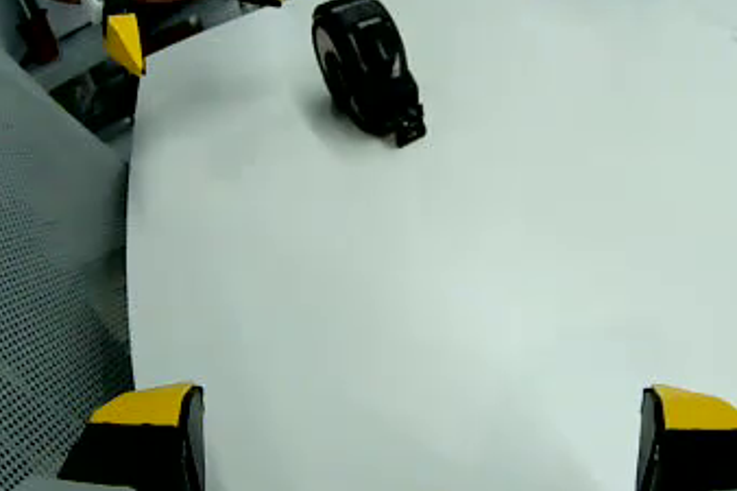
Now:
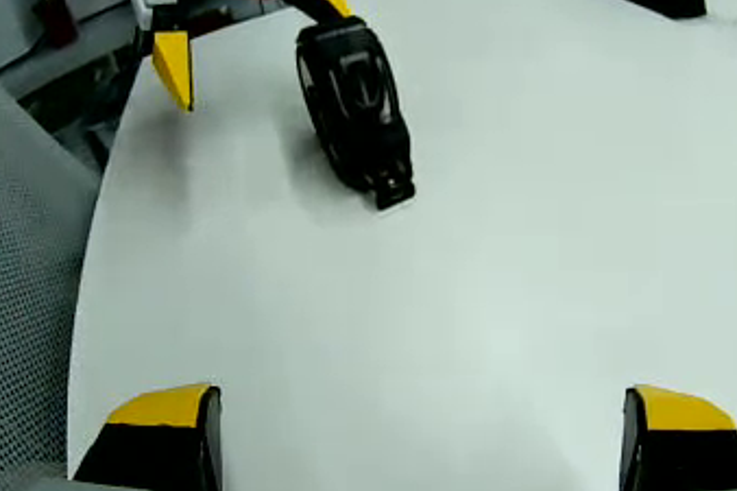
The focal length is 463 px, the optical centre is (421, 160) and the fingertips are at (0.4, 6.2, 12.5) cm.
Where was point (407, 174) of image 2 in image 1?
[418, 116]
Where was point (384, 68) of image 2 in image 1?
[393, 30]
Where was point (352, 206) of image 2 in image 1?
[372, 150]
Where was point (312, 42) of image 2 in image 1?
[329, 14]
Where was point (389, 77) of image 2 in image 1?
[397, 37]
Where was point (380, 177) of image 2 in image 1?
[397, 121]
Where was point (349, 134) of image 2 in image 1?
[366, 88]
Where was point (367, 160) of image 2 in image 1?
[383, 109]
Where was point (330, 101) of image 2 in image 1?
[349, 60]
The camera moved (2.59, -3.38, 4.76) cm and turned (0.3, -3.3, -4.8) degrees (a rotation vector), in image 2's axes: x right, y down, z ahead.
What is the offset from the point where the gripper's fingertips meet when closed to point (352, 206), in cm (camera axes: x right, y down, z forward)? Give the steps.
In image 1: (372, 150)
Lens distortion: small
With the camera's turn undone = (372, 150) rotated by (-0.3, 3.3, 4.8) degrees = (400, 150)
Shift in y = 150 - 206 = -56 px
Pixels from centre = 150 - 160 = -10 px
Depth = (focal length * move down - pixels from centre * move ahead) / shift = (463 * (-3.38) - (-10) * 4.76) / (-56) = (-1564.94 - (-47.6)) / (-56) = -1517.34 / (-56) = 27.1 cm
Right of the camera = (x - centre x) * depth / focal length = (352 - 421) * 27.1 / 463 = -4.0 cm
Down from the camera = (y - centre y) * depth / focal length = (206 - 160) * 27.1 / 463 = 2.7 cm
From the fingertips = (right, down, depth) - fingertips = (-4.0, 2.7, 27.1) - (0.4, 6.2, 12.5) = (-4.4, -3.5, 14.6) cm
If I closed now, would that point be between the fingertips? no
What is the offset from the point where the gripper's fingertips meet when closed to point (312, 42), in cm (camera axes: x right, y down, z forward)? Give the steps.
In image 1: (329, 14)
Lens distortion: small
With the camera's turn undone = (329, 14) rotated by (-0.3, 3.3, 4.8) degrees = (369, 12)
Shift in x = 369 - 312 = 57 px
Pixels from centre = 369 - 421 = -52 px
Depth = (focal length * move right - pixels from centre * move ahead) / shift = (463 * 2.59 - (-52) * 4.76) / 57 = (1199.17 - (-247.52)) / 57 = 1446.69 / 57 = 25.4 cm
Right of the camera ≈ -6.2 cm
Down from the camera ≈ -6.8 cm
From the fingertips = (right, down, depth) - fingertips = (-6.2, -6.8, 25.4) - (0.4, 6.2, 12.5) = (-6.6, -13.0, 12.9) cm
If I closed now, would that point be between the fingertips? no
